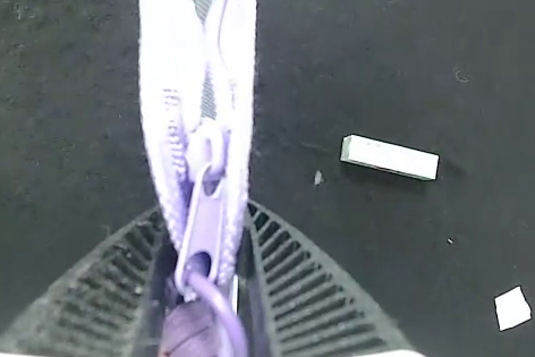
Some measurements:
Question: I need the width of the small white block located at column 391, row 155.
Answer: Roughly 2 centimetres.

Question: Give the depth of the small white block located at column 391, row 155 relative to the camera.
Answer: Roughly 32 centimetres from the viewpoint.

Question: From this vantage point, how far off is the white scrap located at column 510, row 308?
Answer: 33 centimetres from the camera.

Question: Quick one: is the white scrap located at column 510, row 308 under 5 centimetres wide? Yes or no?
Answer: yes

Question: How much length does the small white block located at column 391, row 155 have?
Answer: Somewhere around 6 centimetres.

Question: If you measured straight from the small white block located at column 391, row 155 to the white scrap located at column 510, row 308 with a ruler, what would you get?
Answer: 13 centimetres or so.

